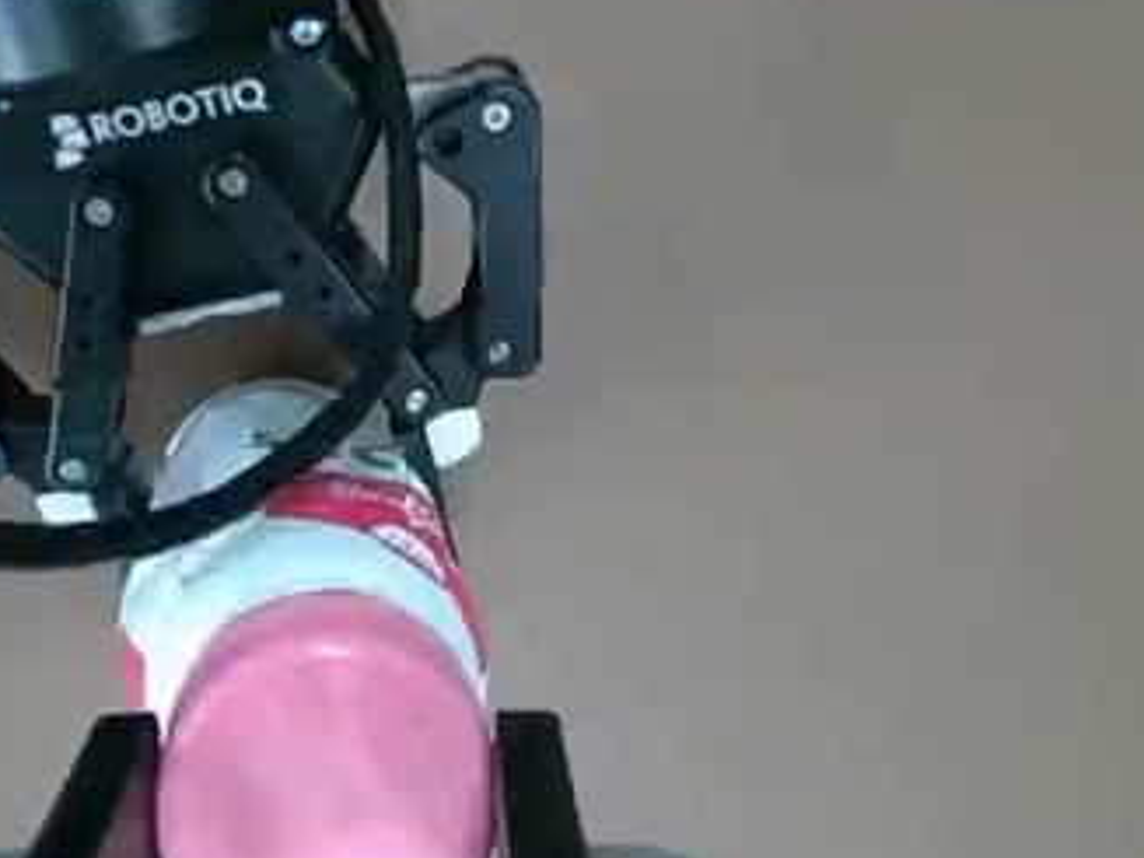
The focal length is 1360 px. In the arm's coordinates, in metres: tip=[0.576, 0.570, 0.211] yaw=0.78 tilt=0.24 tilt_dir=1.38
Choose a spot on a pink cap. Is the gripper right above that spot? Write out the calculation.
Pink cap: pixel (323, 789)
Where the gripper would land: (332, 759)
Error right in the image ≈ -0.002 m
Error up in the image ≈ -0.004 m
Image right, in the arm's axes = (cos(yaw), sin(yaw)) = (cos(0.78), sin(0.78)) = (0.711, 0.703)
Image up, in the arm's axes = (-sin(yaw), cos(yaw)) = (-0.703, 0.711)
Move = error right × image right + error up × image up = -0.002 × (0.711, 0.703) + (-0.004) × (-0.703, 0.711) = (0.001, -0.004) m
New position = tip + move = (0.576, 0.570) + (0.001, -0.004) = (0.577, 0.566) m
Length of the move = √(0.001² + (-0.004)²) = 0.004 m
Lined up (within 0.02 m)? 0.004 < 0.02, so yes
